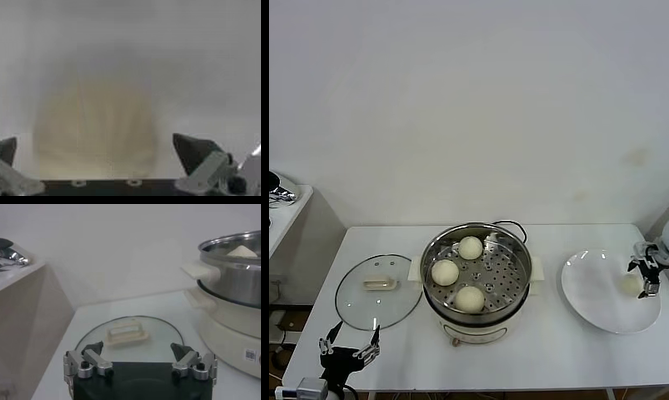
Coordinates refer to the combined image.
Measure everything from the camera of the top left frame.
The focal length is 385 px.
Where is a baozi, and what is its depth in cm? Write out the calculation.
Position in the image: (97, 126)
Opposite edges: (34, 128), (157, 128)
Apparent span = 157 - 34 = 123 px
Real span ~ 8.2 cm
Depth = focal length * real span / apparent span = 385 * 8.2 / 123 = 25.7 cm
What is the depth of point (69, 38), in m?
0.243
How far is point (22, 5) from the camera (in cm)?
23.7
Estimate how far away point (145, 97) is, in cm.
25.6
